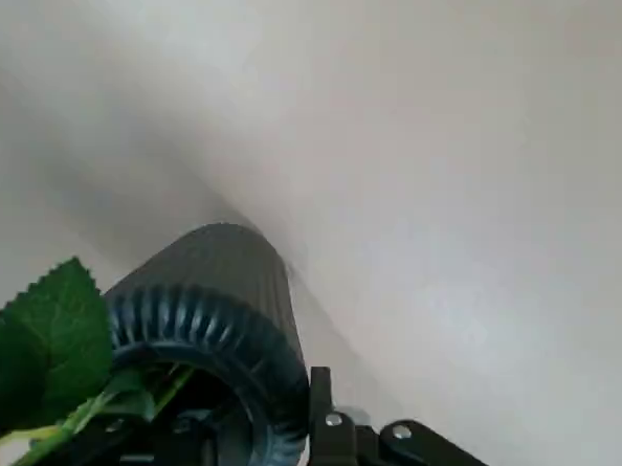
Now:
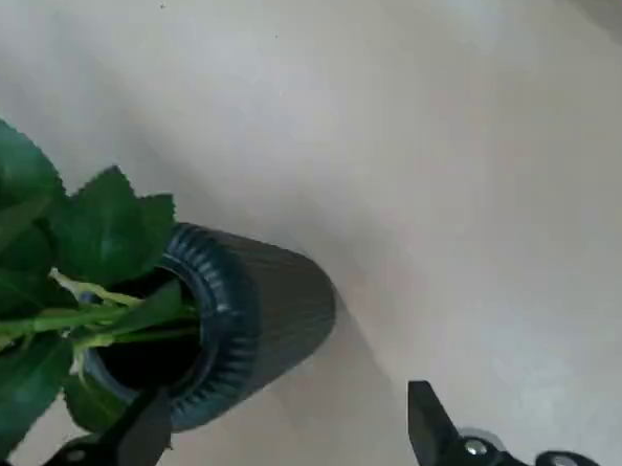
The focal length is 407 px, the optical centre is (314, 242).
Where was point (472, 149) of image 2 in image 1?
[509, 88]
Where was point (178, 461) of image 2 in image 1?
hidden
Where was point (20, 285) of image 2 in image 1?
moved
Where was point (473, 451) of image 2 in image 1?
on the gripper
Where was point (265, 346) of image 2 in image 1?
moved
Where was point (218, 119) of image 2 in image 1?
[223, 36]
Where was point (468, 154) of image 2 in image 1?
[505, 93]
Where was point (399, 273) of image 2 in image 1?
[434, 216]
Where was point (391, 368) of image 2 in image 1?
[425, 306]
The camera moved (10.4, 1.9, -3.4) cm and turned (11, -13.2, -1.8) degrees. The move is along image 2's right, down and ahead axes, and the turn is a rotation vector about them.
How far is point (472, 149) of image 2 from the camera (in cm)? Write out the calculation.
In image 1: (509, 88)
Lens distortion: small
Corrected for the turn = (509, 88) rotated by (-11, 13.2, 1.8) degrees = (630, 165)
Shift in x = 630 - 472 = 158 px
Pixels from centre = 630 - 314 = 316 px
Depth = (focal length · move right - pixels from centre · move ahead) / shift = (407 · 10.4 - 316 · (-3.4)) / 158 = (4232.8 - (-1074.4)) / 158 = 5307.2 / 158 = 33.6 cm
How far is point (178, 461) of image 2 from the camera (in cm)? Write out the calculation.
In image 1: hidden, so can't triangulate
Depth ≈ 36.6 cm
